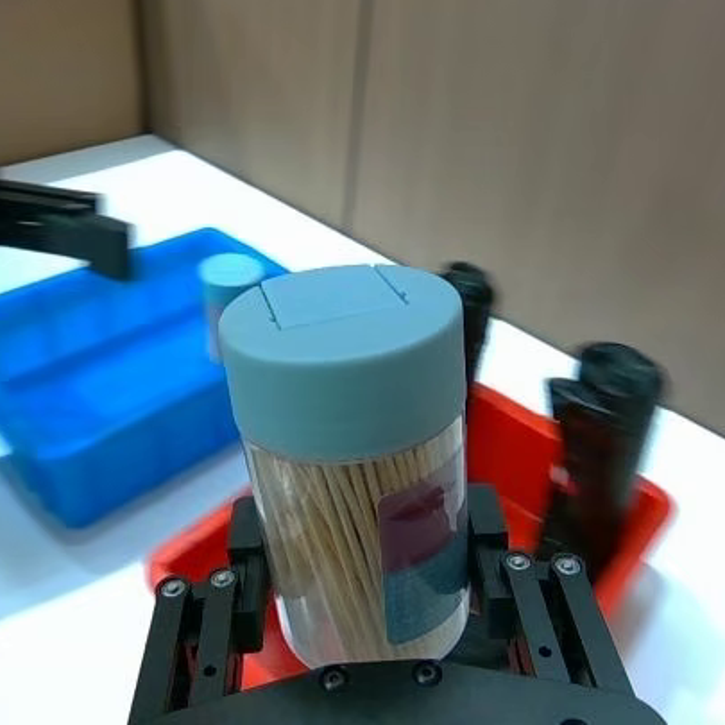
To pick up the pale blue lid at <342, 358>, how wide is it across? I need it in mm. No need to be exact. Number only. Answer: 42
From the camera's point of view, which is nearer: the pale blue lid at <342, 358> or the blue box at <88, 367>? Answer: pale blue lid
